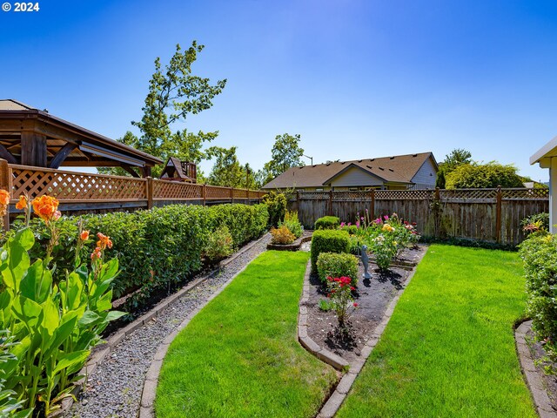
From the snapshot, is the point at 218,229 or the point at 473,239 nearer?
the point at 218,229

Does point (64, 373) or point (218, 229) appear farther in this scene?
point (218, 229)

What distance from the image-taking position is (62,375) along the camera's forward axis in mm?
2139

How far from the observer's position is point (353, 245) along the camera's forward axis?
727 cm

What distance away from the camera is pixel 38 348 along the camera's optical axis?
1.88 m

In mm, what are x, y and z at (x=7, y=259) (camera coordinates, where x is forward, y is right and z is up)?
(1796, -1845, -347)

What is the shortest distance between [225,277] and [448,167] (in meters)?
32.7

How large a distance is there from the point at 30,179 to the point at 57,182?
481 mm

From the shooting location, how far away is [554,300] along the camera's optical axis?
2.29 m

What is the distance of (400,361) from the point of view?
2797 millimetres

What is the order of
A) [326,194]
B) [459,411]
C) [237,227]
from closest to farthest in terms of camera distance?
1. [459,411]
2. [237,227]
3. [326,194]

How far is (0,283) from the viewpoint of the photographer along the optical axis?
6.52ft

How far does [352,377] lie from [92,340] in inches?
95.7

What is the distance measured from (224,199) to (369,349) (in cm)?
944

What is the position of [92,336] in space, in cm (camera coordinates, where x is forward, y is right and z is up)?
(221, -156, -107)

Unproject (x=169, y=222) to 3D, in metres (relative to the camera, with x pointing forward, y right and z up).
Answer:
(4.68, -1.94, -0.24)

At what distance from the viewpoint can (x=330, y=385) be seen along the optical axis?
8.28ft

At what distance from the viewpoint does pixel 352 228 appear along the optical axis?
890cm

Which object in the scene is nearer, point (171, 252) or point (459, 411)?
point (459, 411)

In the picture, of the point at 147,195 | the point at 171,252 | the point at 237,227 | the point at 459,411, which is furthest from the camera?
the point at 237,227

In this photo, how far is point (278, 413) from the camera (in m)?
2.15

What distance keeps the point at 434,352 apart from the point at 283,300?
227 centimetres

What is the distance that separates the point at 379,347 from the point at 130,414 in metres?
2.56
